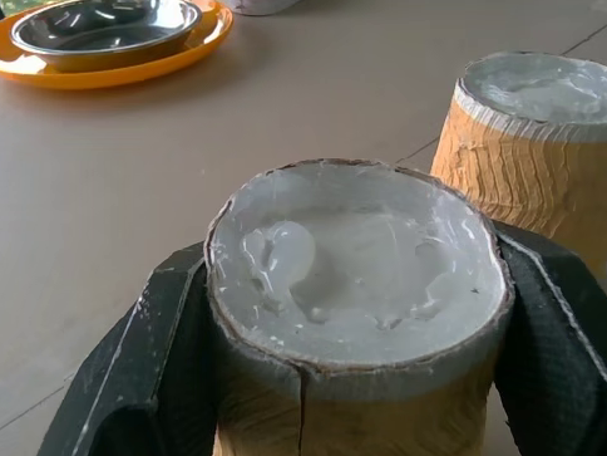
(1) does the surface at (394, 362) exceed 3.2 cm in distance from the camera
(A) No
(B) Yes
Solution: (B)
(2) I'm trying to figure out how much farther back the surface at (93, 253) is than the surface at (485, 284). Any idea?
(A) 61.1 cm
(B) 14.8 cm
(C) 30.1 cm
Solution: (B)
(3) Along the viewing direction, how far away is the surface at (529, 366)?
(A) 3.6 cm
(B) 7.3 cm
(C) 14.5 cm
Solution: (B)
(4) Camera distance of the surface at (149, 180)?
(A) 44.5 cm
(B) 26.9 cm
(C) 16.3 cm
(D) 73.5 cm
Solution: (B)
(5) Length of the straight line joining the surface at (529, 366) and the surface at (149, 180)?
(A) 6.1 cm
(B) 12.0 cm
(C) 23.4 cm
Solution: (C)
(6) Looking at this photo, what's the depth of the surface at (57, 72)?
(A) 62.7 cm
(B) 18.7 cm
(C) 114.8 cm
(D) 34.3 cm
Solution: (D)
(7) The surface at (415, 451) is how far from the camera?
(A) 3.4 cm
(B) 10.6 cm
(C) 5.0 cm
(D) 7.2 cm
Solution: (D)
